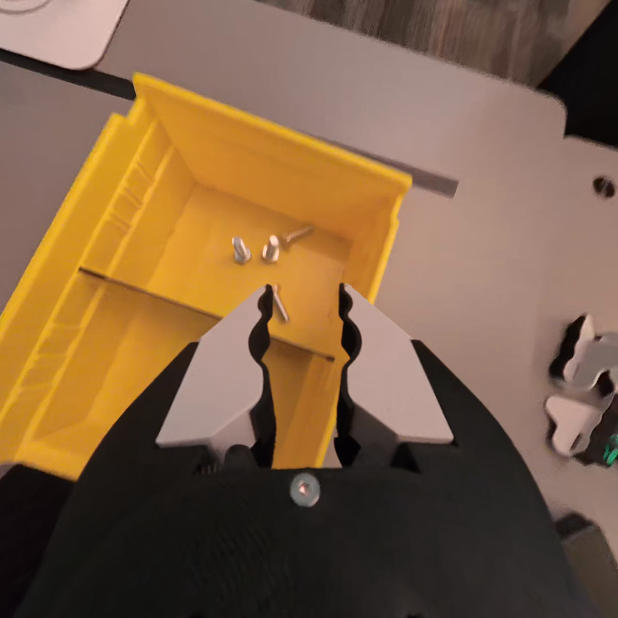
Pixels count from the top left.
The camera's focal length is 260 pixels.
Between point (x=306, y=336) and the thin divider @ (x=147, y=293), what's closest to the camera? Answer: The thin divider @ (x=147, y=293)
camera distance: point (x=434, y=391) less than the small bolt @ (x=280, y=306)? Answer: Yes
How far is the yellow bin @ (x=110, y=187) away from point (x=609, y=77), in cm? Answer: About 68.0 cm
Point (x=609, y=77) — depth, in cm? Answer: About 38.9 cm
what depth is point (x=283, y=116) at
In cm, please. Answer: About 30.2 cm
